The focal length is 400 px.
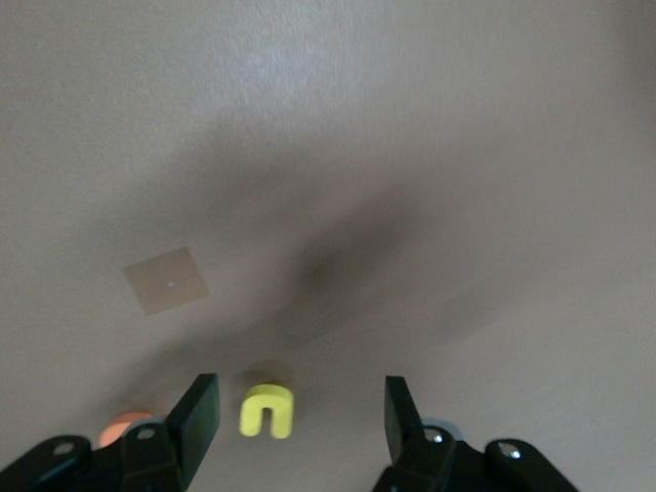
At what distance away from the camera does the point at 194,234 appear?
0.165 meters

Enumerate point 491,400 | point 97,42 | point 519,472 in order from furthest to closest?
point 491,400 > point 97,42 > point 519,472

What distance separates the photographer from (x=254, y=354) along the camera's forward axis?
0.182 m

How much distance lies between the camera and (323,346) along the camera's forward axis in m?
0.183

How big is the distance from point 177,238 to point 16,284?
0.072 meters

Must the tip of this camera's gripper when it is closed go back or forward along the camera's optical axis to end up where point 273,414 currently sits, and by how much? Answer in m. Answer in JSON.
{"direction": "forward", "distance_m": 0.027}

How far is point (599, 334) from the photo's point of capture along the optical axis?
18.9 cm

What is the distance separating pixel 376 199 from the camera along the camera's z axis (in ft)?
0.541

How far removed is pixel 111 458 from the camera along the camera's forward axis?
0.108 meters

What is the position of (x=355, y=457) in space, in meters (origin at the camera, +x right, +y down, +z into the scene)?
(0.013, 0.107, 0.202)

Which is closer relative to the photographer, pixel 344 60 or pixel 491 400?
pixel 344 60

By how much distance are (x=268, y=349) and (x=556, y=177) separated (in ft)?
0.480

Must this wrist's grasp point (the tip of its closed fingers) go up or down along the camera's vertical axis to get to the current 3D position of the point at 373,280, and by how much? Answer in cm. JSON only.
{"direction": "up", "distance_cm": 4.5}

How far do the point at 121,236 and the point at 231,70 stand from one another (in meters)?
0.081

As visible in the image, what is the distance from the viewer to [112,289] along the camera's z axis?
170 millimetres

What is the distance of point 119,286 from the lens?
0.555ft

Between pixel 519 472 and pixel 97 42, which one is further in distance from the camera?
pixel 97 42

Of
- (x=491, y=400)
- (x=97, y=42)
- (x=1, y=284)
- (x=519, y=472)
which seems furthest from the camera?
(x=491, y=400)

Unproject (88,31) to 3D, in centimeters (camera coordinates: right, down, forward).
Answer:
(-8.8, -7.8, 14.2)

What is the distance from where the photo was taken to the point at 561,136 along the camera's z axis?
16.2cm

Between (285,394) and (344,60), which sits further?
(285,394)

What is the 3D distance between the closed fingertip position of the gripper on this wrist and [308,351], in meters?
0.023

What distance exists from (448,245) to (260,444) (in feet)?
0.437

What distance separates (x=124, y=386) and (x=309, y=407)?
0.087m

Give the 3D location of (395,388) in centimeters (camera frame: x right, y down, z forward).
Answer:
(2.3, 5.0, 13.9)

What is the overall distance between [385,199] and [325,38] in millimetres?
66

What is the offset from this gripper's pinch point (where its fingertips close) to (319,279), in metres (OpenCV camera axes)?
(0.006, -0.046, 0.010)
